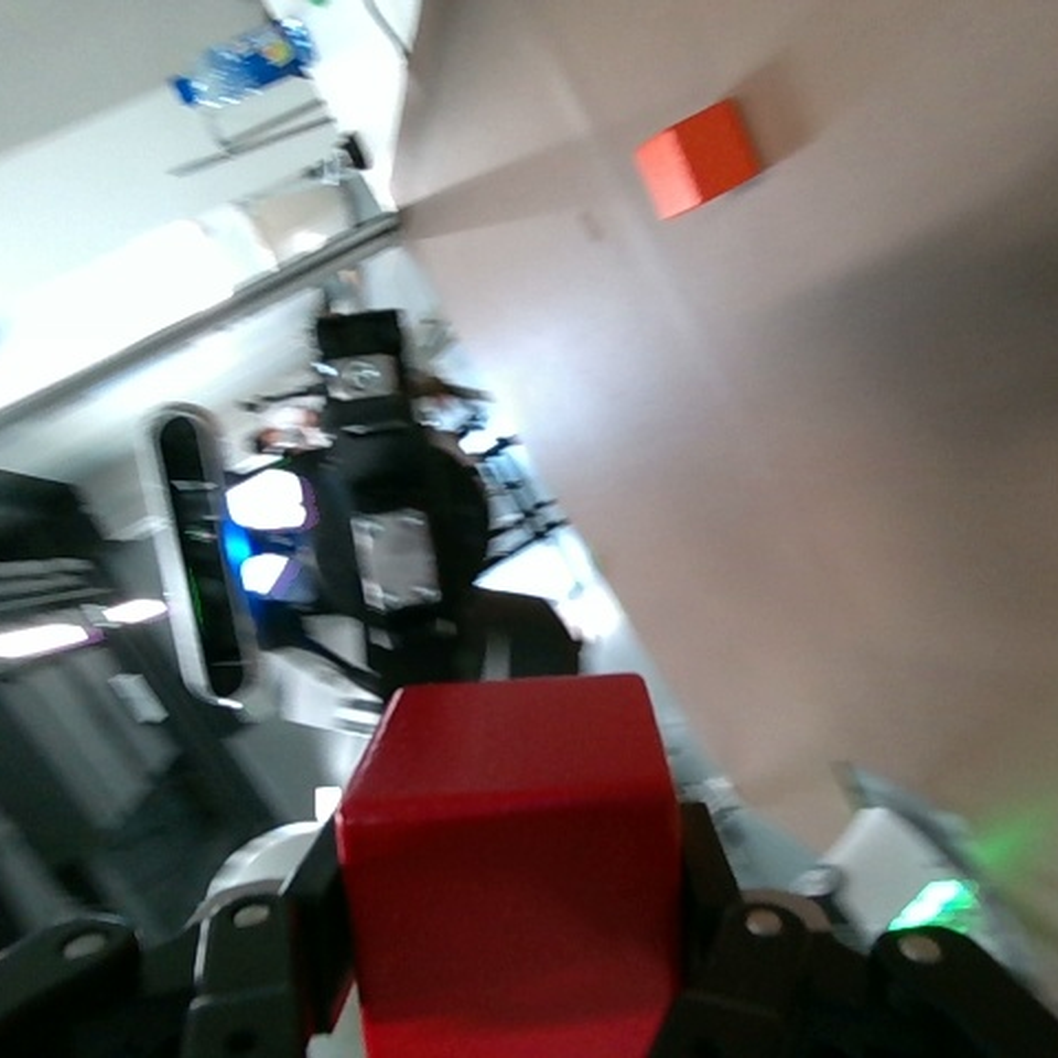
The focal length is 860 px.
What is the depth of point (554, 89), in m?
0.70
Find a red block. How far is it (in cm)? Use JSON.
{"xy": [505, 862], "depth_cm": 12.5}
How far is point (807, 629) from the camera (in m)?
0.84
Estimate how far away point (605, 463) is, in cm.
112.4
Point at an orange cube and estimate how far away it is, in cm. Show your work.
Pixel: (699, 162)
Endpoints: (645, 186), (751, 133)
Size in pixels = sqrt((751 - 645)^2 + (186 - 133)^2) = 119 px
True size ≈ 7.5 cm
Distance from the camera = focal length * true size / size in pixels = 860 * 7.5 / 119 = 54.2 cm
